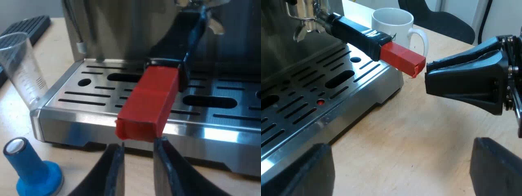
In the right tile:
In this picture, how far from the camera is the worktop at pixel (424, 135) (meters)? Roughly is fine. -> 0.38
Let me know how far beyond the spot at pixel (344, 168) the spot at pixel (376, 80) sits along the viewing direction. (Unit: meters) Roughly is fine. -> 0.06
The spot at pixel (290, 36) further away than the spot at pixel (505, 28)? Answer yes or no. -> no
Give the depth of the spot at pixel (405, 70) relative to the camera. (Unit: meters) Roughly is fine. -> 0.25
